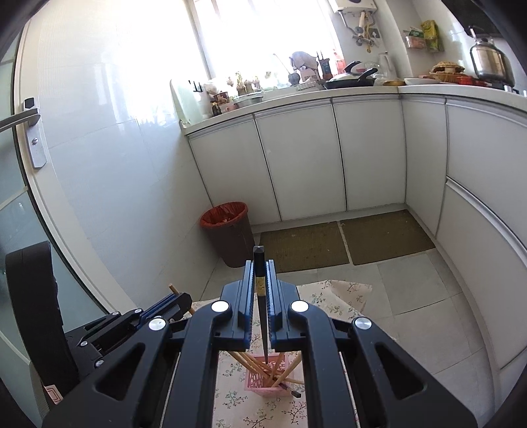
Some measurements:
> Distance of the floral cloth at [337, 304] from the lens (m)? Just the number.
0.458
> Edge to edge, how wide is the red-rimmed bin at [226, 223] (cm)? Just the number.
22.3
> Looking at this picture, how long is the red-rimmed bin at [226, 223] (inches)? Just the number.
14.5
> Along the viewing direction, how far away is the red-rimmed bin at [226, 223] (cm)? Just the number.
94.5
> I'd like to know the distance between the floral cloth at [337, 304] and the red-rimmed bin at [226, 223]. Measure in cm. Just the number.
63.4
